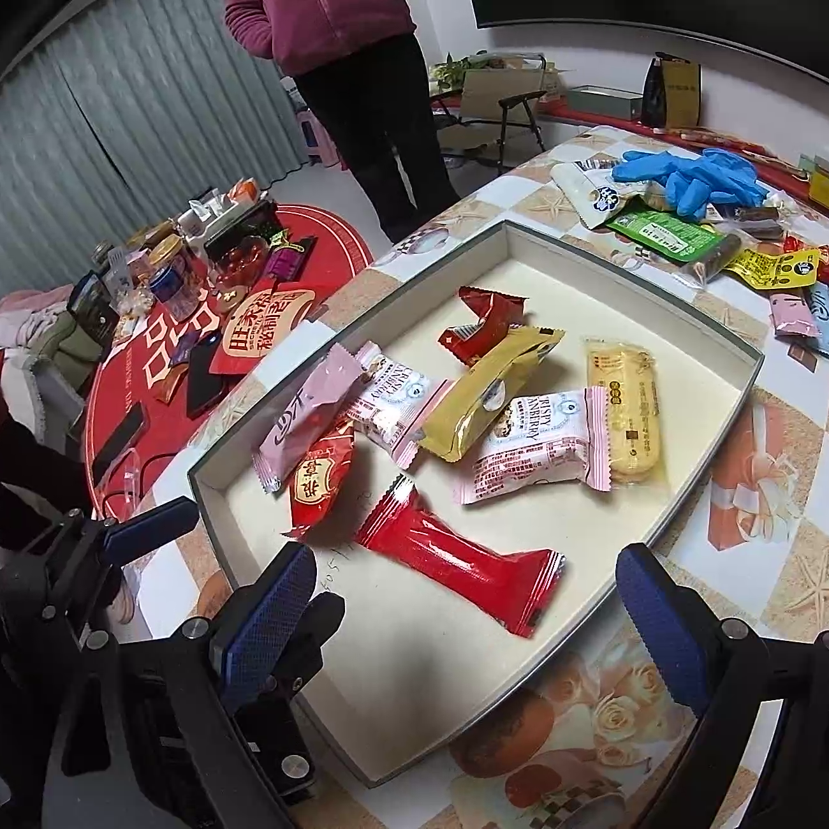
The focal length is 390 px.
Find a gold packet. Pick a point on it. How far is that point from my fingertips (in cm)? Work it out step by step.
Where the fingertips would meet: at (468, 544), depth ~ 12.9 cm
Gold packet: at (484, 393), depth ~ 18.2 cm
Ahead = object depth - fingertip depth = 18.2 - 12.9 = 5.3 cm
Right of the fingertips ~ 0.8 cm
Down from the fingertips ~ -5.7 cm
Total distance = sqrt(ahead**2 + right**2 + down**2) = sqrt(5.3**2 + 0.8**2 + (-5.7)**2) = 7.8 cm
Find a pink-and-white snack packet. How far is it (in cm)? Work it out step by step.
Position in the image: (548, 439)
Edge pixels: (526, 397), (534, 482)
Apparent size = sqrt((534 - 526)**2 + (482 - 397)**2) = 85 px
Real size ~ 4.1 cm
Distance = focal length * real size / apparent size = 390 * 4.1 / 85 = 18.8 cm
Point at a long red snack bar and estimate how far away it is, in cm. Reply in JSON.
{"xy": [512, 588], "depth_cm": 15.5}
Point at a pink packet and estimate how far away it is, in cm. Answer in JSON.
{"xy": [314, 407], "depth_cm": 21.0}
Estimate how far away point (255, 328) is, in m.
0.443
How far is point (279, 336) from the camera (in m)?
0.420
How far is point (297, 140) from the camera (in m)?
2.010
